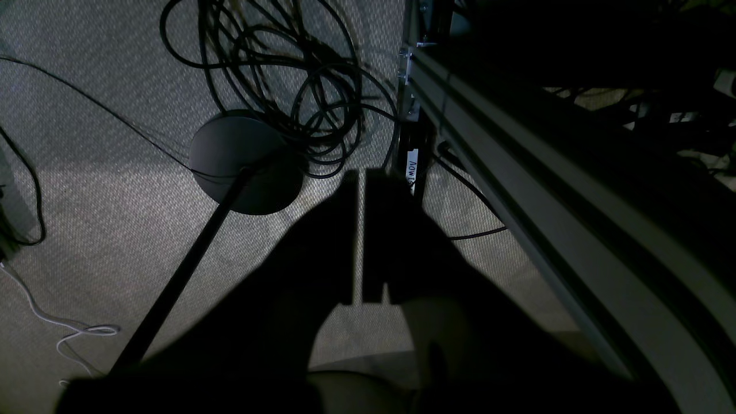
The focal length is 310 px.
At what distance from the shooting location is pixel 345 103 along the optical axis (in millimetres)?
689

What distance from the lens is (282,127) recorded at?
72.0 centimetres

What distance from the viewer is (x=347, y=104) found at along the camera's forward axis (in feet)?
2.26
